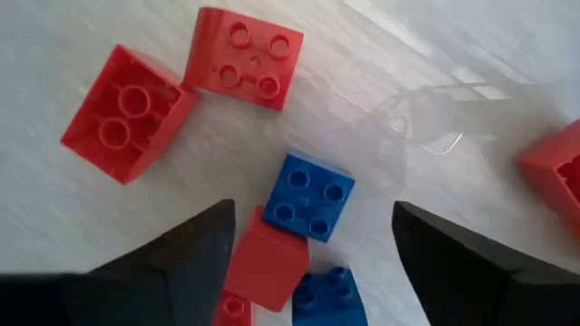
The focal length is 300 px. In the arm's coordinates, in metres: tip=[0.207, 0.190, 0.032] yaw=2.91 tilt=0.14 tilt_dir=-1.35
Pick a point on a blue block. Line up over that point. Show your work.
Blue block: pixel (313, 186)
Spot straight below the gripper: (314, 195)
Offset right in the picture ≈ -0.001 m
Offset up in the picture ≈ 0.004 m
Picture right, in the arm's axes = (cos(yaw), sin(yaw)) = (cos(2.91), sin(2.91)) = (-0.973, 0.230)
Picture up, in the arm's axes = (-sin(yaw), cos(yaw)) = (-0.230, -0.973)
Move = offset right · picture right + offset up · picture up = -0.001 · (-0.973, 0.230) + 0.004 · (-0.230, -0.973) = (0.000, -0.004) m
New position = tip + move = (0.207, 0.190) + (0.000, -0.004) = (0.207, 0.186) m
Distance to move = √(0.000² + (-0.004)²) = 0.004 m
Lined up before the move (within 0.02 m)? 0.004 < 0.02, so yes
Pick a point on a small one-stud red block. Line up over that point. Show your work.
Small one-stud red block: pixel (270, 258)
Spot straight below the gripper: (314, 195)
Offset right in the picture ≈ -0.019 m
Offset up in the picture ≈ -0.026 m
Picture right, in the arm's axes = (cos(yaw), sin(yaw)) = (cos(2.91), sin(2.91)) = (-0.973, 0.230)
Picture up, in the arm's axes = (-sin(yaw), cos(yaw)) = (-0.230, -0.973)
Move = offset right · picture right + offset up · picture up = -0.019 · (-0.973, 0.230) + (-0.026) · (-0.230, -0.973) = (0.024, 0.021) m
New position = tip + move = (0.207, 0.190) + (0.024, 0.021) = (0.231, 0.211) m
Distance to move = √(0.024² + 0.021²) = 0.032 m
Lined up before the move (within 0.02 m)? 0.032 ≥ 0.02, so no
